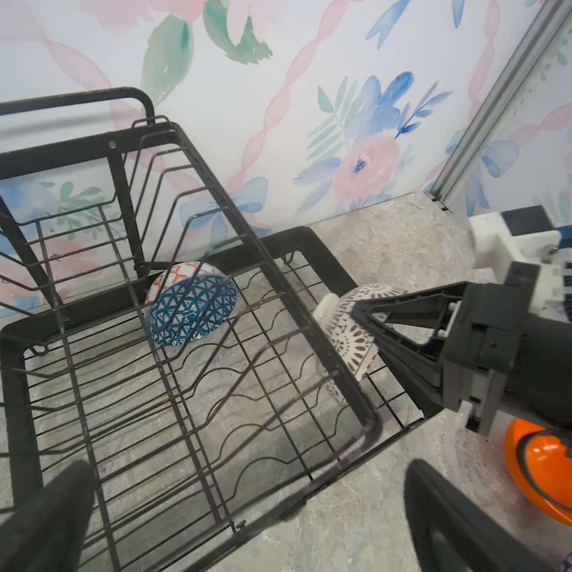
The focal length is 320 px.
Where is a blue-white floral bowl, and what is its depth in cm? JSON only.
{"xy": [195, 302], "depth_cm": 35.7}
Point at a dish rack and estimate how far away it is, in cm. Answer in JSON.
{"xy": [29, 439], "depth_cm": 31.4}
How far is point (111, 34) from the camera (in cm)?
28.5
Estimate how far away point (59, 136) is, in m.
0.324
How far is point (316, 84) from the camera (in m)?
0.410
